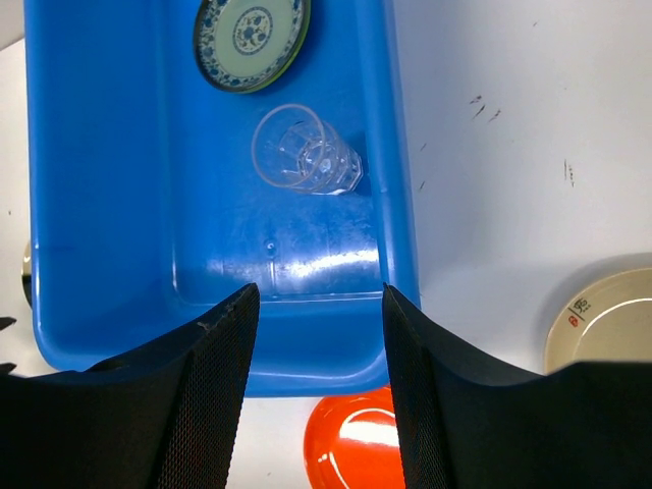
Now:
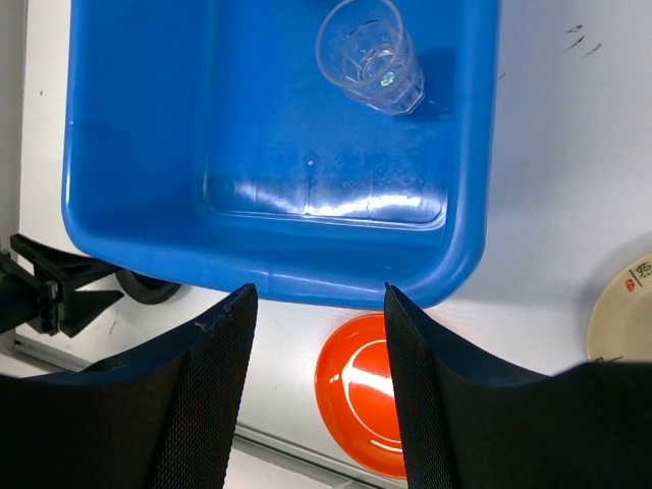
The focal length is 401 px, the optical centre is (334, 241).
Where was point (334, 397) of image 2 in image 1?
[325, 476]
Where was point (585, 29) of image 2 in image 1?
[484, 98]
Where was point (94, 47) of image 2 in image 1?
[54, 174]
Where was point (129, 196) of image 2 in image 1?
[101, 304]
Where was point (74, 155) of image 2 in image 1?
[43, 276]
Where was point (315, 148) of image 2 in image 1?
[272, 231]
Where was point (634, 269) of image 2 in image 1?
[572, 306]
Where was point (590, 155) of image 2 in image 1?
[515, 207]
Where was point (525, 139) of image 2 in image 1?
[456, 200]
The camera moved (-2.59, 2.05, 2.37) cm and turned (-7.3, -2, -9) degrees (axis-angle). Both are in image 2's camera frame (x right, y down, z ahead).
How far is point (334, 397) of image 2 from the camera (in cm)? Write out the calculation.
Same point in image 1: (325, 476)
Lens distortion: small
Without the rotation = (325, 476) rotated by (7.3, 2, 9) degrees = (309, 409)
Disparity in x = 309 − 334 = -25 px
Pixels from centre = 309 − 334 = -25 px
Depth = (focal length × move right − pixels from centre × move ahead) / disparity = (401 × (-2.59) − (-25) × 2.37) / (-25) = (-1038.59 − (-59.25)) / (-25) = -979.34 / (-25) = 39.2 cm
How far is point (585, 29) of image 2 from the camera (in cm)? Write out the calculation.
Same point in image 1: (484, 98)
Lens distortion: small
Without the rotation = (484, 98) rotated by (7.3, 2, 9) degrees = (535, 64)
Disparity in x = 535 − 585 = -50 px
Pixels from centre = 535 − 334 = 201 px
Depth = (focal length × move right − pixels from centre × move ahead) / disparity = (401 × (-2.59) − 201 × 2.37) / (-50) = (-1038.59 − 476.37) / (-50) = -1514.96 / (-50) = 30.3 cm
